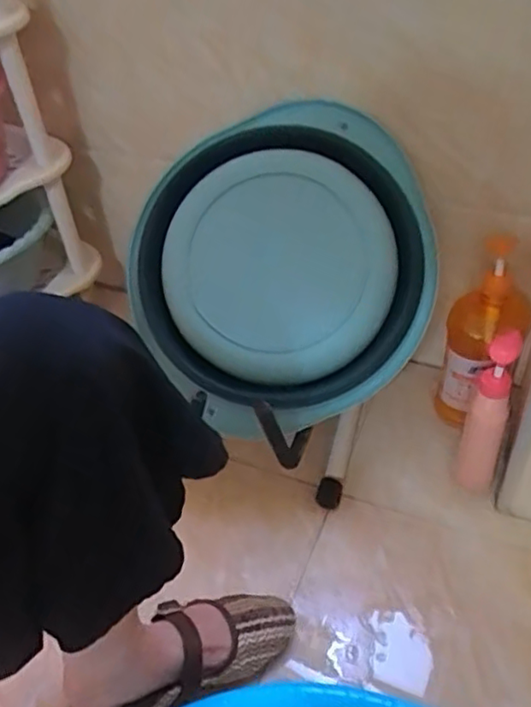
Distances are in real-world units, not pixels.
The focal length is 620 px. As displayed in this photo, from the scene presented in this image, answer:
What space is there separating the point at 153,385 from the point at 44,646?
0.303m

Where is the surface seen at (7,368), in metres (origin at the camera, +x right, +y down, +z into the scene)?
(-0.155, 0.009, 0.377)

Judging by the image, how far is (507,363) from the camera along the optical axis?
0.708 m

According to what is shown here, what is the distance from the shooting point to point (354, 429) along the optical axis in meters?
0.944

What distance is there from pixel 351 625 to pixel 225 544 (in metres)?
0.182

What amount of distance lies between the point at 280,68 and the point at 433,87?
0.191 m

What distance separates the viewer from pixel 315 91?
0.786 metres

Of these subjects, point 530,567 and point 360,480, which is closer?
point 530,567

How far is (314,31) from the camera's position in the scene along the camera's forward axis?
728 millimetres

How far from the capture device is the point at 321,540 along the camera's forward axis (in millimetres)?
774

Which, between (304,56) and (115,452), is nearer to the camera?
(115,452)

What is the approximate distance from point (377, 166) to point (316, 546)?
0.466 metres

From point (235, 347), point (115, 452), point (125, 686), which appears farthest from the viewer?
point (235, 347)

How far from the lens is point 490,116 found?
749mm

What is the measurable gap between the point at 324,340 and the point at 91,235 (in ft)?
1.851

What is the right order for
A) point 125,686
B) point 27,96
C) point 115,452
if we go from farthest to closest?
point 27,96
point 125,686
point 115,452

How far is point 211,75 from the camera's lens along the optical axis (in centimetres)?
83.2

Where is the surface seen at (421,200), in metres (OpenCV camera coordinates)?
(0.186, -0.183, 0.741)

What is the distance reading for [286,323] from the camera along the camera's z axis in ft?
2.396

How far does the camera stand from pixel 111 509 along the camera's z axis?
41.5 centimetres

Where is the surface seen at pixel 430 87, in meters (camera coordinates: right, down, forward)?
(0.195, -0.315, 0.731)

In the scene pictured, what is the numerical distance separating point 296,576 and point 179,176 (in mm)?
510

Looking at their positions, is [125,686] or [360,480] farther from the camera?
[360,480]
